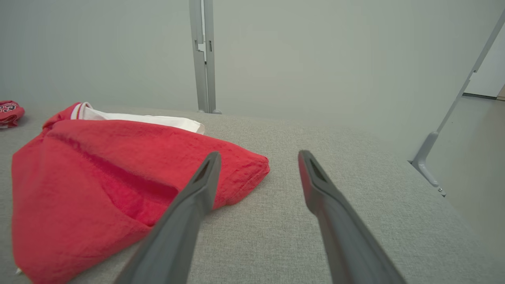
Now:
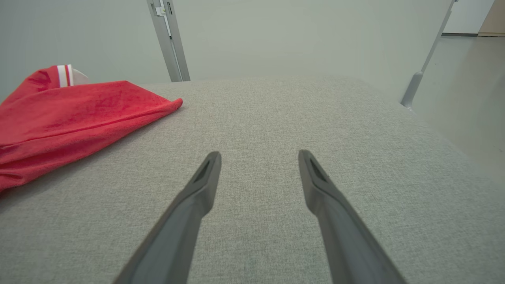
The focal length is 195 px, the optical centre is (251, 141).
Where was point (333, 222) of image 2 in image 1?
on the gripper
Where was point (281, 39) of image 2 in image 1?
[305, 86]
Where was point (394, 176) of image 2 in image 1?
[401, 244]
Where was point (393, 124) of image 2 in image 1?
[405, 189]
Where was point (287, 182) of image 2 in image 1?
[301, 233]
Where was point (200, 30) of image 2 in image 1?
[233, 68]
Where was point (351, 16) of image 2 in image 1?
[373, 74]
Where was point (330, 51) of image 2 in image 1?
[349, 102]
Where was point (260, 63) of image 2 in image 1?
[282, 103]
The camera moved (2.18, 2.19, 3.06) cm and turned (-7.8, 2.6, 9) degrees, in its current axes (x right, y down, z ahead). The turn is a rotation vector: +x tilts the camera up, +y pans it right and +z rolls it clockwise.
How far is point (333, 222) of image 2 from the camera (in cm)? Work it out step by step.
Match in image 1: it moves with the camera, so can't triangulate
Depth ≈ 6.8 cm
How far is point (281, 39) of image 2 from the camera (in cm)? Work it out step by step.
Match in image 1: (305, 86)
Lens distortion: small
Without the rotation = (305, 86) rotated by (7.8, -2.6, -9) degrees = (286, 49)
Disparity in y = 49 − 39 = 10 px
Pixels from centre = 49 − 141 = -92 px
Depth = (focal length × move down − pixels from centre × move ahead) / disparity = (195 × 2.19 − (-92) × 3.06) / 10 = (427.05 − (-281.52)) / 10 = 708.57 / 10 = 70.9 cm
